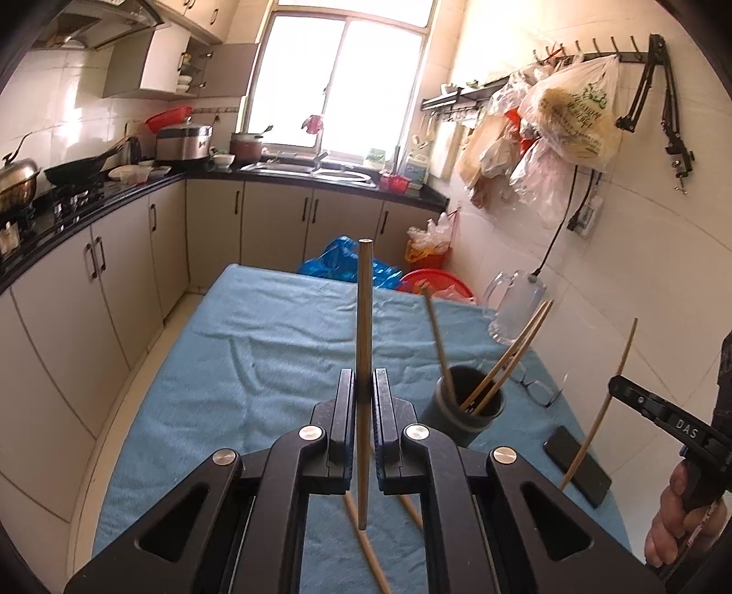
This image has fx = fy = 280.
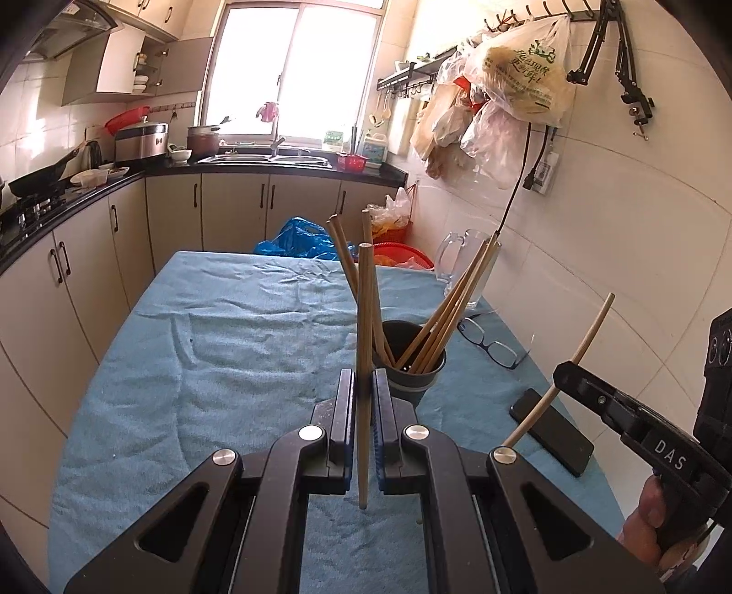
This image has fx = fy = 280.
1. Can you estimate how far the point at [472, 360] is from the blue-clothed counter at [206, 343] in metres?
0.406 meters
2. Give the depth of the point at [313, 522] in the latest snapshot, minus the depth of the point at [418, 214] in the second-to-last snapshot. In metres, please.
-1.247 meters
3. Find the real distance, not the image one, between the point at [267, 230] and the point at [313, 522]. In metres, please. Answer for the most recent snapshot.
1.424 meters
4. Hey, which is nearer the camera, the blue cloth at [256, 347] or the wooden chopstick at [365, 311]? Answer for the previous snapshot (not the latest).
the wooden chopstick
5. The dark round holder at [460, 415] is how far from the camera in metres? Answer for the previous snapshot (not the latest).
0.261 meters
